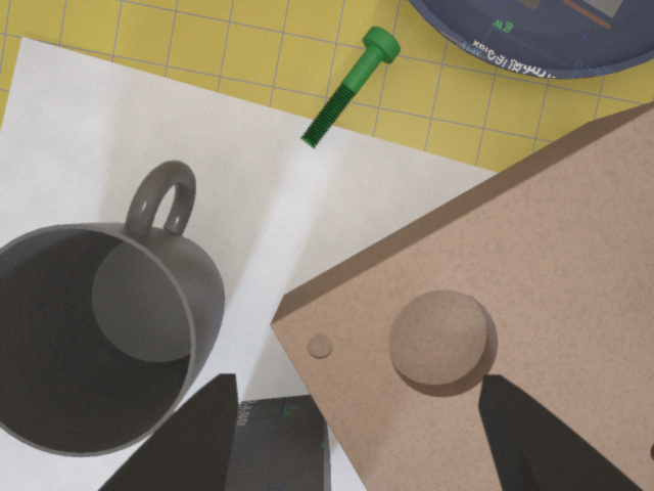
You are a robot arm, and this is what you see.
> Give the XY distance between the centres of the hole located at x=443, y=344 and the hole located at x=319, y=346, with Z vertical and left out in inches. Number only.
2
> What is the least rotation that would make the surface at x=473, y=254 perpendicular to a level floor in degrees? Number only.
90
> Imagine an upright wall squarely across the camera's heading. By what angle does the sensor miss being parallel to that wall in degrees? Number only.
86
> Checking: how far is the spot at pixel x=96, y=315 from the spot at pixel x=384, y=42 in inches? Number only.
8
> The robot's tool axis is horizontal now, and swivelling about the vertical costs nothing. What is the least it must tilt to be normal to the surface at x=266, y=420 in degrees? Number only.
0
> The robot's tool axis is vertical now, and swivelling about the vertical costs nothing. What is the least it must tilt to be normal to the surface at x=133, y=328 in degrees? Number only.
0
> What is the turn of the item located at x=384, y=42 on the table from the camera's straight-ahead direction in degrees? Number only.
41
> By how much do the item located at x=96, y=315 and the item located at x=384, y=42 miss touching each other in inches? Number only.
2
